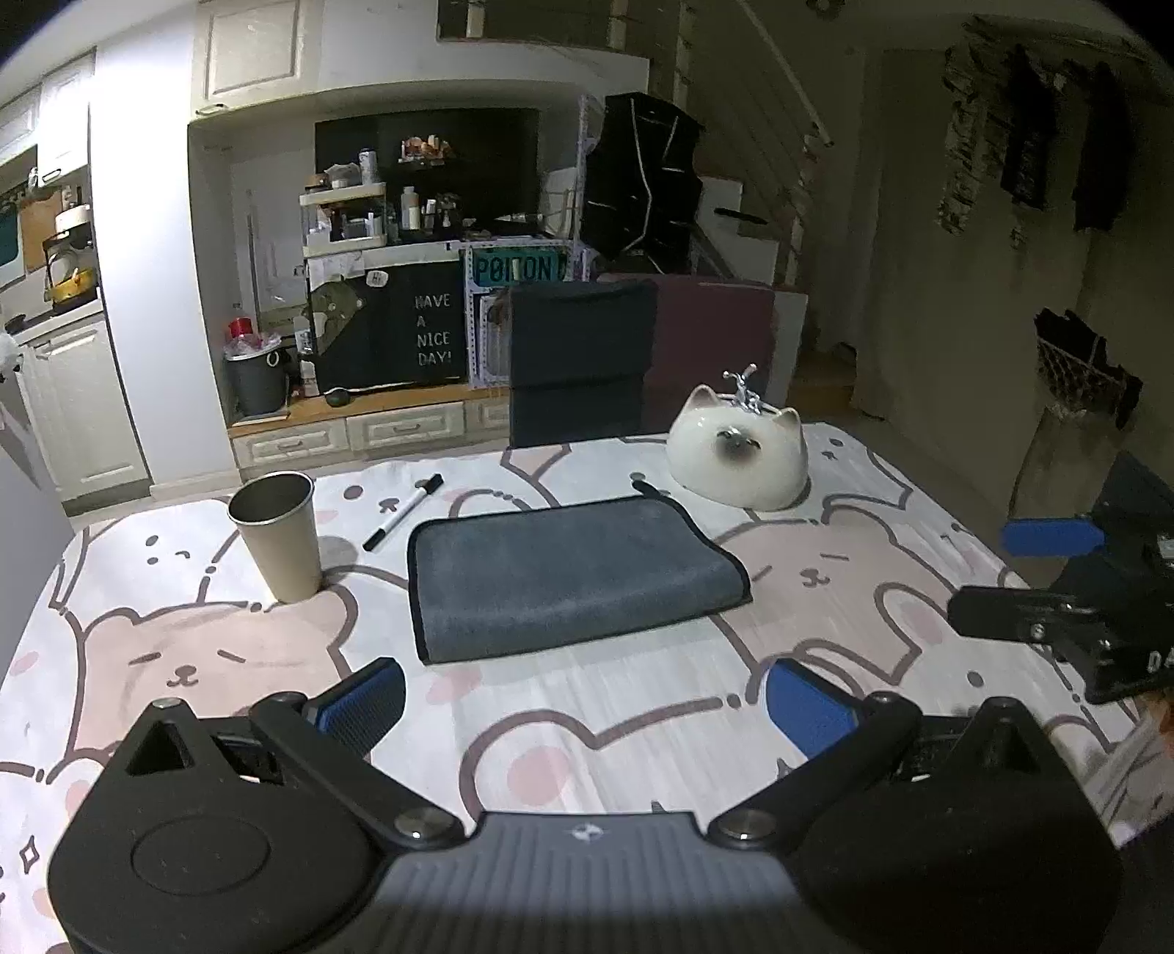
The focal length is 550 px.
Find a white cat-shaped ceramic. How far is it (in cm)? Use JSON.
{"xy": [739, 452], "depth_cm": 60.2}
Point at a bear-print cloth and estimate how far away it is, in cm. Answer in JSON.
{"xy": [156, 604], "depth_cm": 44.3}
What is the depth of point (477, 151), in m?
1.882
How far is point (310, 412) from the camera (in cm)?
197.9
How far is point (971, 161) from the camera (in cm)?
134.1
